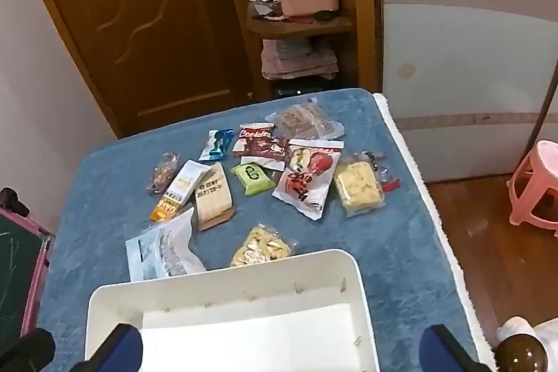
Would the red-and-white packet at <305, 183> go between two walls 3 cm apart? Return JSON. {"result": false}
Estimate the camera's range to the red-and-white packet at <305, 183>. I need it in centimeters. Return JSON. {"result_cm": 46.7}
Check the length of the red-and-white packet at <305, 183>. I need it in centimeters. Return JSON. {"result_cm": 10.8}
